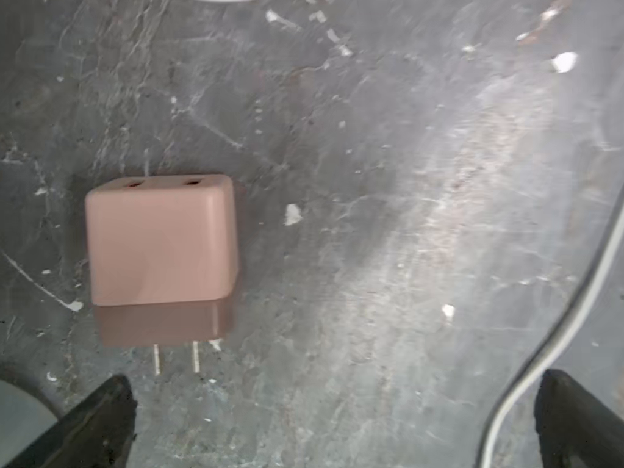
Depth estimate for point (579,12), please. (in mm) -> 132 mm
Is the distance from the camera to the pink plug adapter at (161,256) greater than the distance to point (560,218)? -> no
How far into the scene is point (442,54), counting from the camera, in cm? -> 13.4 cm
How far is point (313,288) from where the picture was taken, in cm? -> 15.9 cm
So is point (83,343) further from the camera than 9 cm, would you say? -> yes
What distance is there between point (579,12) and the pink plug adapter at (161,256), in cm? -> 16.1 cm
